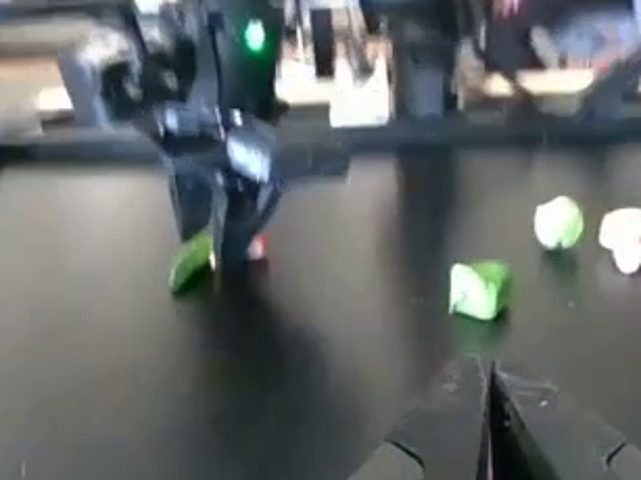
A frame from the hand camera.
**Question:** Now determine: pixel (x=216, y=320) or pixel (x=30, y=142), which is farther from the camera?
**Answer:** Pixel (x=30, y=142).

**Question:** Is pixel (x=72, y=420) in excess of 540mm from the lens? (Y/N)
**Answer:** N.

**Question:** At what distance from the camera does pixel (x=155, y=78) appear?
**Answer:** 357mm.

**Question:** Work out how far pixel (x=381, y=347) is from the camera's viewpoint.
**Answer:** 331mm.

